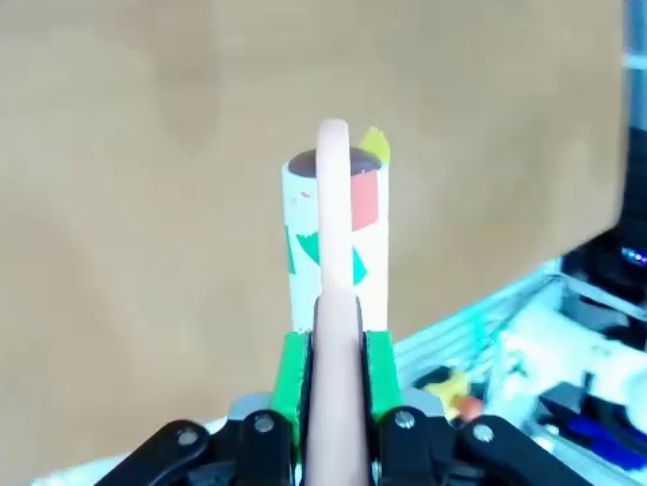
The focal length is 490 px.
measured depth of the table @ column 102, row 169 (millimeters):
351
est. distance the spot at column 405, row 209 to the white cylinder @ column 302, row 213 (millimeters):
382
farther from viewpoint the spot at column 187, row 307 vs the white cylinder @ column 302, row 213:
spot at column 187, row 307
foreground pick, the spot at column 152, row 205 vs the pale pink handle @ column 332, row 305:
pale pink handle @ column 332, row 305
